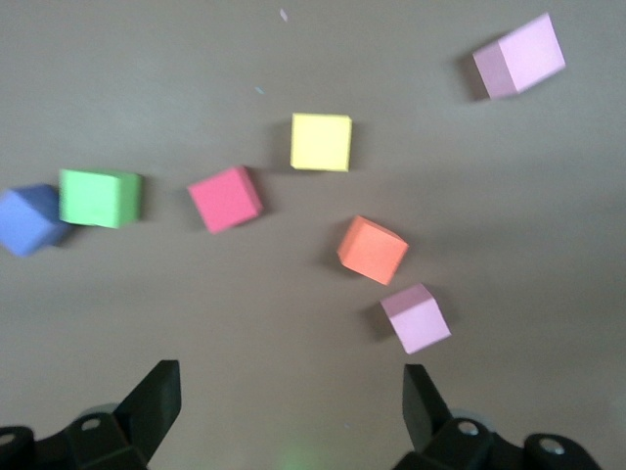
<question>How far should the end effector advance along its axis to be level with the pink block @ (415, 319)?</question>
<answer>32.6cm</answer>
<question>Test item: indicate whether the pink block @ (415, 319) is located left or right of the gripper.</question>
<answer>right</answer>
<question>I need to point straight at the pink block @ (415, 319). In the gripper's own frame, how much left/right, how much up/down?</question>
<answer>13.9cm to the right; 7.2cm down</answer>
